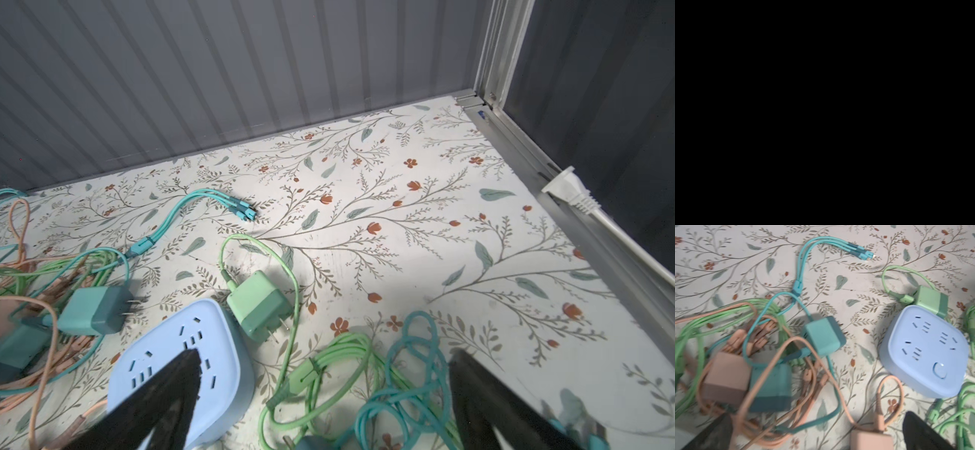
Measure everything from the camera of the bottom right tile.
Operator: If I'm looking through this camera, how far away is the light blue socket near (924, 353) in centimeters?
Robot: Roughly 22.5 cm
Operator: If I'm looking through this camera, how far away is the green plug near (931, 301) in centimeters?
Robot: Roughly 26.2 cm
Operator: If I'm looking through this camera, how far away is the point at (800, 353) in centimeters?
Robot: Roughly 19.7 cm
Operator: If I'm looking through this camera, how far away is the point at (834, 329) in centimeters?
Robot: Roughly 22.0 cm
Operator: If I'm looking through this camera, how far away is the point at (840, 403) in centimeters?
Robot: Roughly 21.9 cm
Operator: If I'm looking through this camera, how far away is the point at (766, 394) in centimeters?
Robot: Roughly 17.9 cm
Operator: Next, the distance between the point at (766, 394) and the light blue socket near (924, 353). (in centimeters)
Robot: Roughly 19.3 cm
